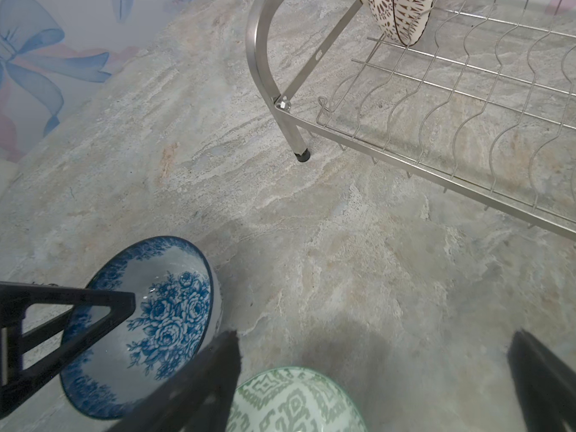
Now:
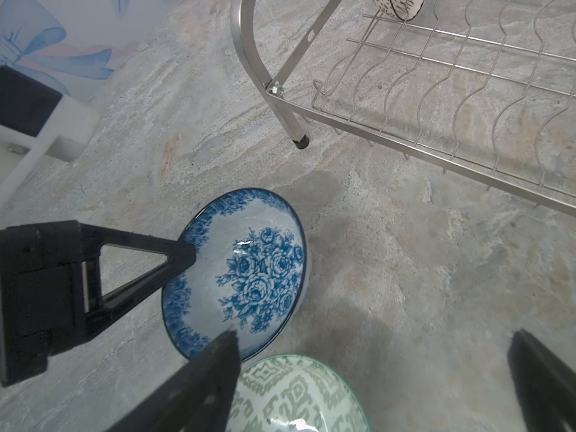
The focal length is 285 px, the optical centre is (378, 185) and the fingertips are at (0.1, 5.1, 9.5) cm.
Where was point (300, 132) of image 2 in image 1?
[302, 146]
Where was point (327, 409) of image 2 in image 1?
[324, 424]
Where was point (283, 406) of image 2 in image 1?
[280, 420]
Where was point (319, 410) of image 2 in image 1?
[316, 424]
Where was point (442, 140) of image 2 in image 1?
[439, 160]
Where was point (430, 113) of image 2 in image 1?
[429, 133]
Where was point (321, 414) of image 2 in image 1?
[319, 428]
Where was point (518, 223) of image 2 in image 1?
[511, 242]
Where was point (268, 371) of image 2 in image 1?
[268, 384]
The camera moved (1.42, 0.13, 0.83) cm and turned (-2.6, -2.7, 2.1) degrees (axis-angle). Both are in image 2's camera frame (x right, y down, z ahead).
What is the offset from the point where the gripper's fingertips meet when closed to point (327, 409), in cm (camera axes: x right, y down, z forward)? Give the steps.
In image 1: (324, 424)
Lens distortion: small
Corrected for the turn = (324, 424) rotated by (2.6, 2.7, -2.1) degrees = (348, 403)
Parallax in x = 348 − 327 = 21 px
Pixels from centre = 348 − 378 = -30 px
Depth = (focal length × move right − pixels from centre × move ahead) / parallax = (285 × 1.42 − (-30) × 0.83) / 21 = (404.7 − (-24.9)) / 21 = 429.6 / 21 = 20.5 cm
Right of the camera ≈ -3.7 cm
Down from the camera ≈ 15.1 cm
Offset = (right, down, depth) − fingertips = (-3.7, 15.1, 20.5) − (0.1, 5.1, 9.5) = (-3.8, 10.0, 11.0) cm
Would the fingertips close on that exact spot? no
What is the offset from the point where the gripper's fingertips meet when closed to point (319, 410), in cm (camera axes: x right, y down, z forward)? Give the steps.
In image 1: (316, 424)
Lens distortion: small
Corrected for the turn = (316, 424) rotated by (2.6, 2.7, -2.1) degrees = (340, 403)
Parallax in x = 340 − 319 = 21 px
Pixels from centre = 340 − 378 = -38 px
Depth = (focal length × move right − pixels from centre × move ahead) / parallax = (285 × 1.42 − (-38) × 0.83) / 21 = (404.7 − (-31.54)) / 21 = 436.24 / 21 = 20.8 cm
Right of the camera ≈ -4.3 cm
Down from the camera ≈ 15.3 cm
Offset = (right, down, depth) − fingertips = (-4.3, 15.3, 20.8) − (0.1, 5.1, 9.5) = (-4.4, 10.2, 11.3) cm
Would the fingertips close on that exact spot? no
